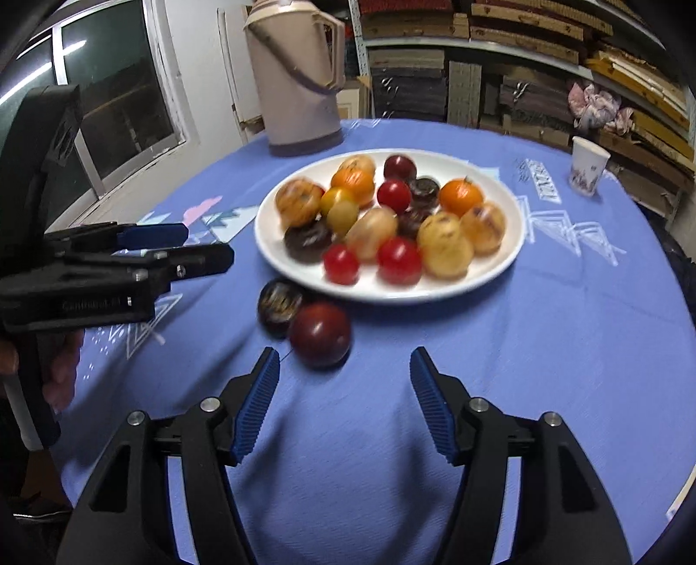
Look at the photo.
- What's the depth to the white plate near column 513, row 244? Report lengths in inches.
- approx. 7.0 inches
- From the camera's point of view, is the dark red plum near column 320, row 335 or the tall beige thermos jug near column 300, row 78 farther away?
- the tall beige thermos jug
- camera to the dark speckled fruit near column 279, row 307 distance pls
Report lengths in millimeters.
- approx. 185 millimeters
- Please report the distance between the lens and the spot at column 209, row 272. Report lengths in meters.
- approx. 0.132 meters
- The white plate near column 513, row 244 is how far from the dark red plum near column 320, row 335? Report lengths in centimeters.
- approx. 16.2 centimeters
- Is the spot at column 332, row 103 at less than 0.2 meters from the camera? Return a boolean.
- false
